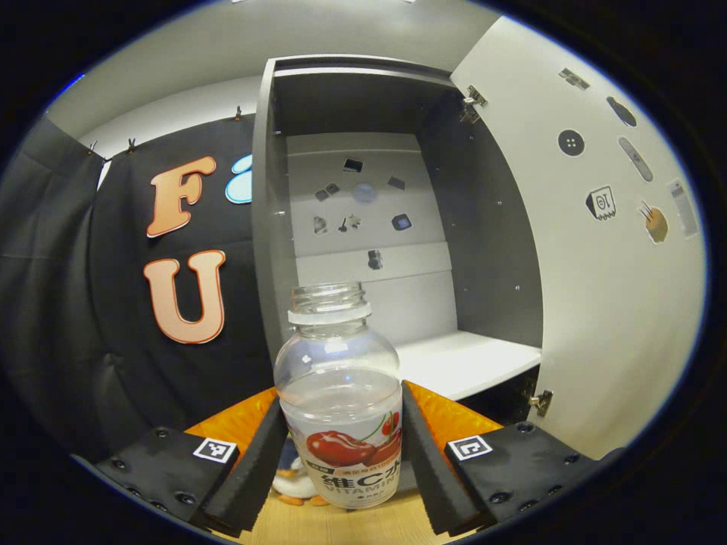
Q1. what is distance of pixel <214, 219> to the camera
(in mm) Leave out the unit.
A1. 669

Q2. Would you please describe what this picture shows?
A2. A fisheye view shows a two-fingered gripper holding a clear bottle in front of an open cabinet with stickers inside and on its door, beside a black curtain with large letters on it.

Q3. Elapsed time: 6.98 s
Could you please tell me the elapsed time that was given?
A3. 6.98 s

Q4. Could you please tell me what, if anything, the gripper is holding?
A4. The gripper is holding a clear plastic bottle with a fruit-patterned label.

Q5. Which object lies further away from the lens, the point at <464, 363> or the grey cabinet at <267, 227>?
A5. point at <464, 363>

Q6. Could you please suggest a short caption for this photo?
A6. Gripper with bottle before open cabinet

